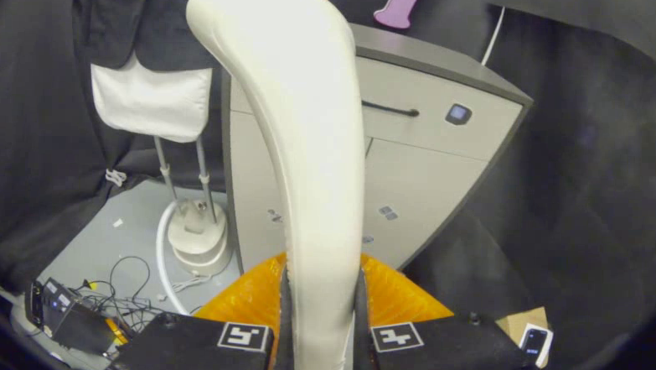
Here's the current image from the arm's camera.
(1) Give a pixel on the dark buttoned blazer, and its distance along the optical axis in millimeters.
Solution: not found
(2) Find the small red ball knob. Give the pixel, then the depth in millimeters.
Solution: not in this picture
(3) Give the pixel coordinates of the grey cabinet.
Solution: column 430, row 134
(4) does point column 193, row 265 exceed 2000 millimetres in distance from the camera
(yes/no)
Solution: no
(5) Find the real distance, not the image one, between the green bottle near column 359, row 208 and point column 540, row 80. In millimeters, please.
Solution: no green bottle in this image
